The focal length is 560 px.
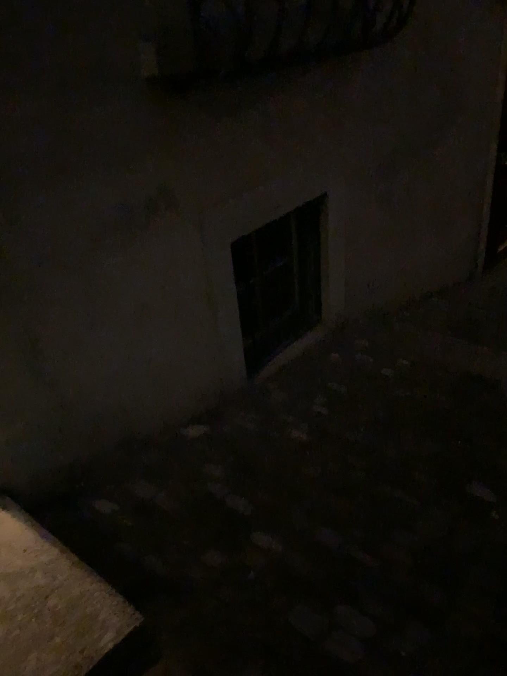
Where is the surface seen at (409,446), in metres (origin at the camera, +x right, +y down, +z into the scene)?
(0.62, 0.46, 2.21)

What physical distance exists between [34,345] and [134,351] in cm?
42

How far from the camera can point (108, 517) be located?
5.79 feet

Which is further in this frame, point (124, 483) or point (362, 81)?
point (362, 81)

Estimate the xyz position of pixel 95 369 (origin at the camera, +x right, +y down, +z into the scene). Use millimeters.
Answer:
(-528, 131, 1877)

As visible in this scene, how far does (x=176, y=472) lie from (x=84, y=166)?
1080 millimetres

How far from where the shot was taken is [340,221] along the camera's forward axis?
117 inches

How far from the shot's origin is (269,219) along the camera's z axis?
2516 millimetres

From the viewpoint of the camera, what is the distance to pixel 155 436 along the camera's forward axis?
218 centimetres

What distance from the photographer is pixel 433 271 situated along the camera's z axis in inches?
158

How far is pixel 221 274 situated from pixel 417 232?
6.17ft

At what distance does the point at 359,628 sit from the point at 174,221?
1.41m

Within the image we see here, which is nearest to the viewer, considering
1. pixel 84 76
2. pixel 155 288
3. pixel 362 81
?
pixel 84 76

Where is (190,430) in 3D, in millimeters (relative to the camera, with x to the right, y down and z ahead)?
(-252, 404, 2264)

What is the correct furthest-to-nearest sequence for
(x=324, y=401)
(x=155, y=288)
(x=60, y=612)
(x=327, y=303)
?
1. (x=327, y=303)
2. (x=324, y=401)
3. (x=155, y=288)
4. (x=60, y=612)

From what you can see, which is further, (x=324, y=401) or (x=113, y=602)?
(x=324, y=401)

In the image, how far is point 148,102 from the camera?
1.78 metres

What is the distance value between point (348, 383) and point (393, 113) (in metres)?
1.52

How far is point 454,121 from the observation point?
3.65m

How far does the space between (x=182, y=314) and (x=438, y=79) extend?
7.59ft

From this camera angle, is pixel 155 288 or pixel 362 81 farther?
pixel 362 81

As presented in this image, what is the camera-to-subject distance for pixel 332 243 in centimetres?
299

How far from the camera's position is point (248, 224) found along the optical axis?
7.85 ft
